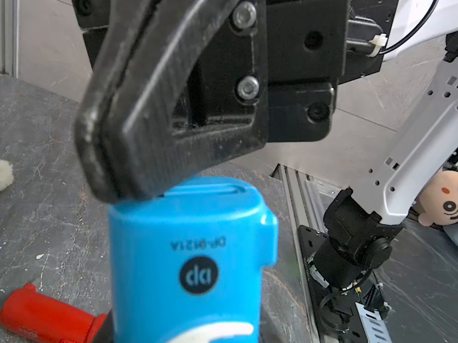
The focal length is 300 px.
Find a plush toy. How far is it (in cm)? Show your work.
Position in the image: (450, 198)
Edges: (449, 171), (451, 223)
Size in the image = √((451 - 449)² + (223 - 171)²) = 52 px
Real size ≈ 11.5 cm
Depth = focal length × real size / size in the image = 300 × 11.5 / 52 = 66.3 cm
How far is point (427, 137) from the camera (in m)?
0.349
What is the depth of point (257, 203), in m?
0.068
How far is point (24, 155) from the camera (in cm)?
51.4
